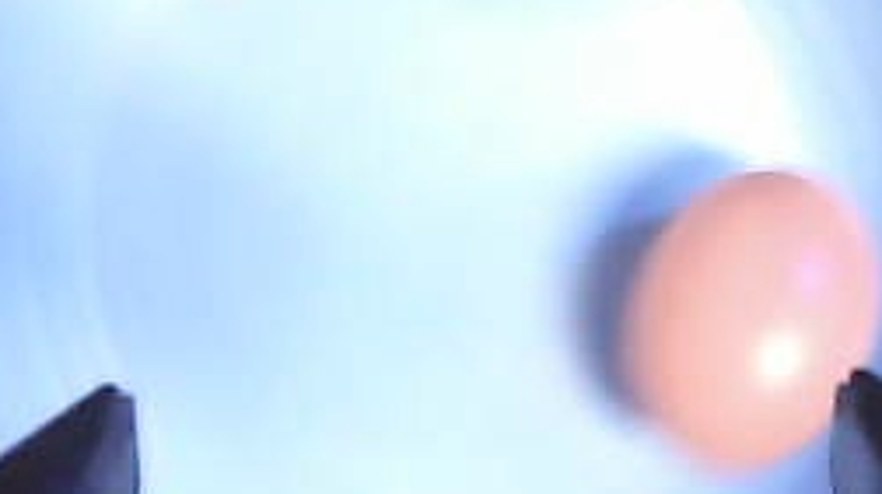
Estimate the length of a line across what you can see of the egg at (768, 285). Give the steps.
Actual size ≈ 5.4 cm
Edge pixels: (675, 441), (827, 188)
Apparent size = sqrt((827 - 675)^2 + (441 - 188)^2) = 295 px
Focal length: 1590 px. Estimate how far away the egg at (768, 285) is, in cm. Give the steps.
Depth = focal length * actual size / apparent size = 1590 * 5.4 / 295 = 29.1 cm
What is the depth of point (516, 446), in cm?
31.1
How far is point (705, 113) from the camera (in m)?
0.343
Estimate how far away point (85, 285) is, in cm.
30.1
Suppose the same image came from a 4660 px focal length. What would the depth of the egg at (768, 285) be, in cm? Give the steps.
Depth = focal length * actual size / apparent size = 4660 * 5.4 / 295 = 85.3 cm
